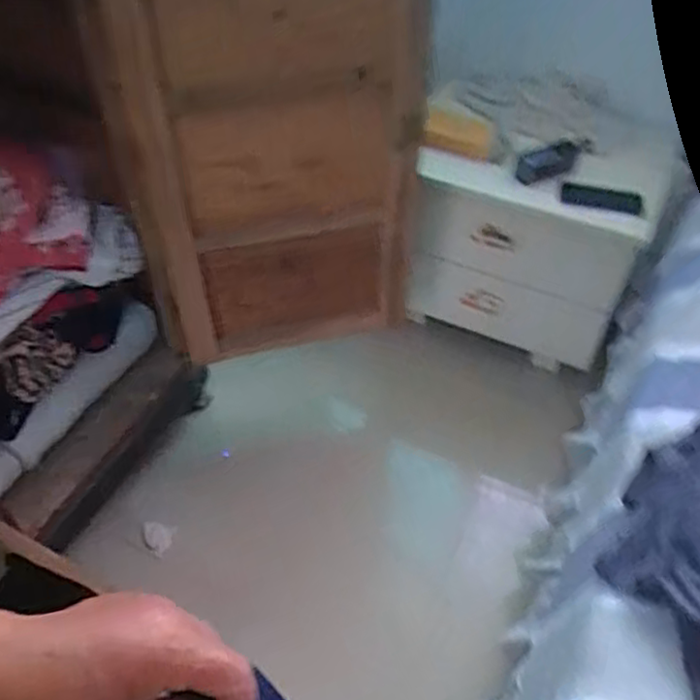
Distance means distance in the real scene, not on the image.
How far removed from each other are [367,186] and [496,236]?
38.2 centimetres

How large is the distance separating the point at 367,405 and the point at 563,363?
499 mm

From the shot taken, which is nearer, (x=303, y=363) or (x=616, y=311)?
(x=616, y=311)

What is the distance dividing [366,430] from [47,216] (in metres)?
0.99

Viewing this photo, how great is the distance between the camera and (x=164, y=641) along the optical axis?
1.058ft

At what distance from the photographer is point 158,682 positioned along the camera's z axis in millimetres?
318

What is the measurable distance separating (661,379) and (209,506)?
43.04 inches

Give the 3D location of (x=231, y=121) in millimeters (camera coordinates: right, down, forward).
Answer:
(-184, -354, 1065)

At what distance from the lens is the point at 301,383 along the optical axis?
5.509 feet

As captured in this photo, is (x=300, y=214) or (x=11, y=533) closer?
(x=11, y=533)

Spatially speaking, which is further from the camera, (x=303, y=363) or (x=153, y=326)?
(x=303, y=363)

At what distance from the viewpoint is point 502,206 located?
1.43 meters

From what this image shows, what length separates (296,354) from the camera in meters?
1.64

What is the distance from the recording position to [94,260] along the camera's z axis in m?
1.15

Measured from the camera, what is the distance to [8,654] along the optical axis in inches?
11.95

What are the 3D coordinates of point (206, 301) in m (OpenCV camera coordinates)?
(-0.272, -0.093, 1.297)

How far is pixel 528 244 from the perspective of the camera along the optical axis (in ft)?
4.84

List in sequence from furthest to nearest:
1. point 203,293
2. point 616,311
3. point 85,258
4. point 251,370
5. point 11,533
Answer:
point 251,370 → point 616,311 → point 203,293 → point 85,258 → point 11,533

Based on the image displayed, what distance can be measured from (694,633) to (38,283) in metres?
1.01

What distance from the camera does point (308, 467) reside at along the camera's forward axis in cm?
179.3

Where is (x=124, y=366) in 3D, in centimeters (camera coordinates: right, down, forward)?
(-42.5, 3.2, 129.3)

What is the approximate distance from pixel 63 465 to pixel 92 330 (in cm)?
24.7

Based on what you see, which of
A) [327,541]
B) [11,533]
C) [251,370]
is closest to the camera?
[11,533]
